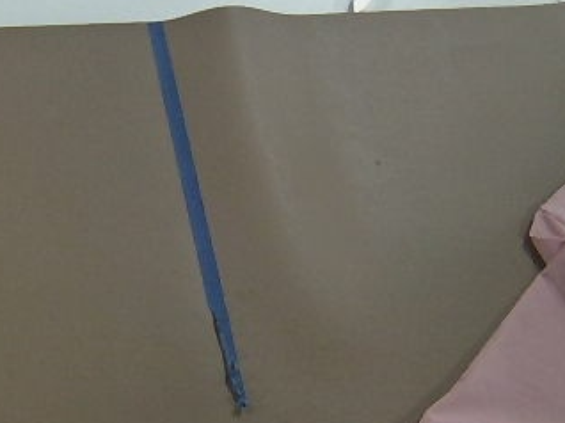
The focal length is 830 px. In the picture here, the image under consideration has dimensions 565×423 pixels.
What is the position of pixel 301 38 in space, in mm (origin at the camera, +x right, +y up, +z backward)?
(11, 113, -553)

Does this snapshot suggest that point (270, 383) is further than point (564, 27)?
No

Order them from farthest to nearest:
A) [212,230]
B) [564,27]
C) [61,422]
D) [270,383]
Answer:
[564,27], [212,230], [270,383], [61,422]

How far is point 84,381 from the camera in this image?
40.8cm

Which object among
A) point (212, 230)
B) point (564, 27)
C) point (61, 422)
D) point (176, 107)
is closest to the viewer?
point (61, 422)

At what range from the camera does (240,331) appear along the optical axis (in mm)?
445

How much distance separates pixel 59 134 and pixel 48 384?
150 mm

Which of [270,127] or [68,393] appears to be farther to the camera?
[270,127]

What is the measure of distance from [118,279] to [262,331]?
0.083 metres

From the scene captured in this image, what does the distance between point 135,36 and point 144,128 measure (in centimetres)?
6.8

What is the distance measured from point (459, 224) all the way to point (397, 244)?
45 millimetres

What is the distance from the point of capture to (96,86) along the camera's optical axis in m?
0.494

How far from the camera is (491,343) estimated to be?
484mm

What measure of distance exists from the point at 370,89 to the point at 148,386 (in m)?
0.248

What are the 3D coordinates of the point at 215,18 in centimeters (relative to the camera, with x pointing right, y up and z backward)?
(-4.3, 12.4, -53.9)

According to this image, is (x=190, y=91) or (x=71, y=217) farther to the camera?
(x=190, y=91)

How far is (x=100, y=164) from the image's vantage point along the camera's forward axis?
46.9 centimetres

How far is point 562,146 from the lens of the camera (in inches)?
22.49

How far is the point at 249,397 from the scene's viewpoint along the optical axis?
0.429 metres

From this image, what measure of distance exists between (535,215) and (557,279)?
0.144 feet

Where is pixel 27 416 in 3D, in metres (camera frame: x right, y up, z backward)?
(-0.125, -0.101, -0.392)

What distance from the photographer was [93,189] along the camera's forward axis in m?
0.460

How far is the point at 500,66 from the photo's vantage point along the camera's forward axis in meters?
0.590
